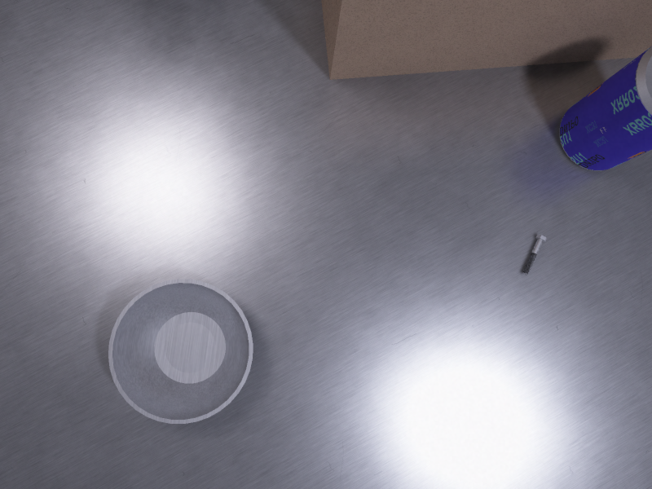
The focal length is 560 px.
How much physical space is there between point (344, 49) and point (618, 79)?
20.6 centimetres

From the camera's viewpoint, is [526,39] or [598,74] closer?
[526,39]

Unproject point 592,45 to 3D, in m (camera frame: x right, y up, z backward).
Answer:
(0.229, 0.171, -0.484)

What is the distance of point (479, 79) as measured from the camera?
50.9 centimetres

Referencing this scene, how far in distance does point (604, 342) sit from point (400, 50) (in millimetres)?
303

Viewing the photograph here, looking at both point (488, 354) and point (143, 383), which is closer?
point (143, 383)

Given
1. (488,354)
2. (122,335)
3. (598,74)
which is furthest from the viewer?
(598,74)

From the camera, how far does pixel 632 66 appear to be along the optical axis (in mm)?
401

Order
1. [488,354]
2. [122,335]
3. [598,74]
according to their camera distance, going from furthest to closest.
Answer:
1. [598,74]
2. [488,354]
3. [122,335]

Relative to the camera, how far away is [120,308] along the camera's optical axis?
466 millimetres

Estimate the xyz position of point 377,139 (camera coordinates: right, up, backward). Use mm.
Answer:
(46, 92, -496)

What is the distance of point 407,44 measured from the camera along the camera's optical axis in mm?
447

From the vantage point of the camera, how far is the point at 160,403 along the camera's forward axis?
437mm

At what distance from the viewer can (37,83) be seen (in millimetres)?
485

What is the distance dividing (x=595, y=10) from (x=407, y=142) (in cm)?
17.3

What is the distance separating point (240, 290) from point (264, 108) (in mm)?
160

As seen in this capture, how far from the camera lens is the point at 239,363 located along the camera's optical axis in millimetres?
448

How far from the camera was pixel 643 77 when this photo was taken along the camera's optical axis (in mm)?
387

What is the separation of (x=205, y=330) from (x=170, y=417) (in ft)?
0.24

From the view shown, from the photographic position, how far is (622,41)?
0.48 metres

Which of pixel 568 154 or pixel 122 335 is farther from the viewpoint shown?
pixel 568 154

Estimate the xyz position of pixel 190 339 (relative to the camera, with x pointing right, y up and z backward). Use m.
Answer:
(-0.111, -0.078, -0.462)

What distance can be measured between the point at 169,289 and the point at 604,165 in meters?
0.38
